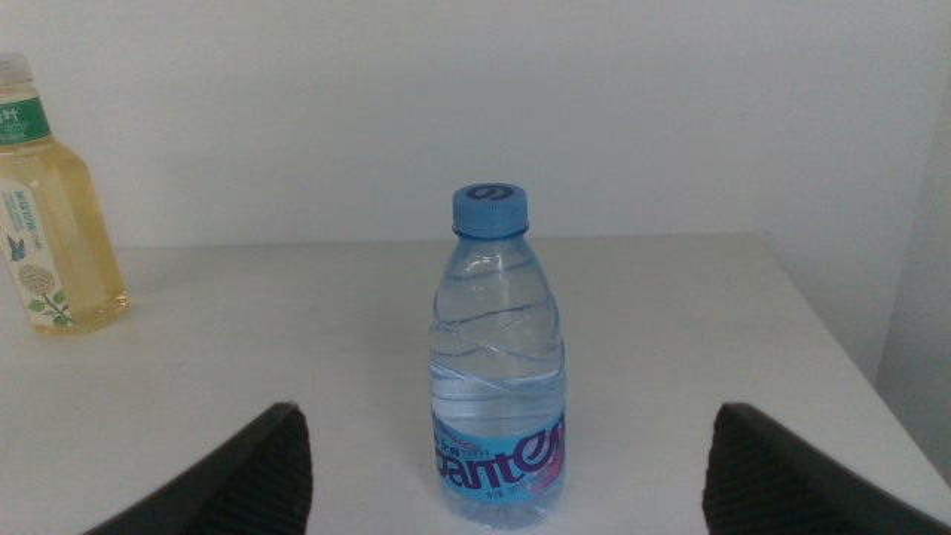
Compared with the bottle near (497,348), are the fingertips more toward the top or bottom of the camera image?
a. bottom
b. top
a.
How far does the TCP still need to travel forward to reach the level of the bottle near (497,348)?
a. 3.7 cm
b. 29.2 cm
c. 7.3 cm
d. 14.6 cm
d.
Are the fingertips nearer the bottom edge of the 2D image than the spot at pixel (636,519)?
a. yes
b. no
b.
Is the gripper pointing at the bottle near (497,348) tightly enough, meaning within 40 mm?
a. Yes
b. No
b.
